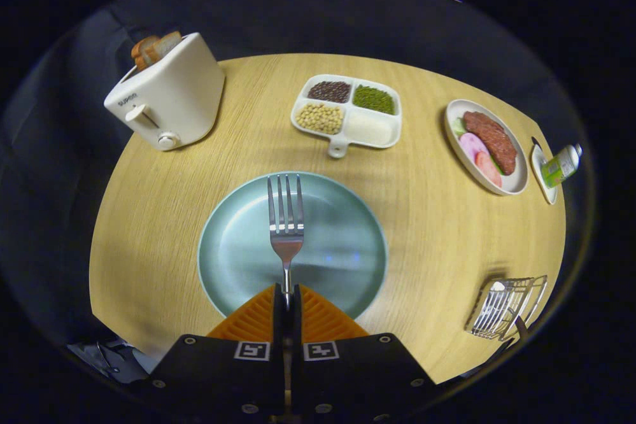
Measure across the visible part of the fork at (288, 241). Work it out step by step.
Physical span ≈ 2.4 cm
Edge pixels: (271, 243), (303, 241)
Apparent span = √((303 − 271)² + (243 − 241)²) = 32 px
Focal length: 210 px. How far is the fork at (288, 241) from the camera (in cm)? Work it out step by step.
Distance from the camera = focal length × physical span / apparent span = 210 × 2.4 / 32 = 15.8 cm
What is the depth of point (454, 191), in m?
0.23
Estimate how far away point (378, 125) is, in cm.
26.8
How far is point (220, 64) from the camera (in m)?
0.44
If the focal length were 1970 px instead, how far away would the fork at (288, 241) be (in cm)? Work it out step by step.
Distance from the camera = focal length × physical span / apparent span = 1970 × 2.4 / 32 = 147.8 cm
